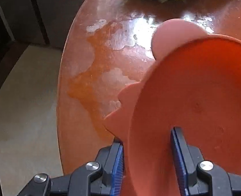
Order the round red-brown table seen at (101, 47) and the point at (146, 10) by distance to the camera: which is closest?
round red-brown table seen at (101, 47)

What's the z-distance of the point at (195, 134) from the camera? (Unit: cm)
12.2

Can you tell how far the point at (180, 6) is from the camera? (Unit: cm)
25.2

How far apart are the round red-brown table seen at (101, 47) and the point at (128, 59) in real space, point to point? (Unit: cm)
3.8

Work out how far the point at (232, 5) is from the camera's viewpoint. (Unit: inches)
10.7

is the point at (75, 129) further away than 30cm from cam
No

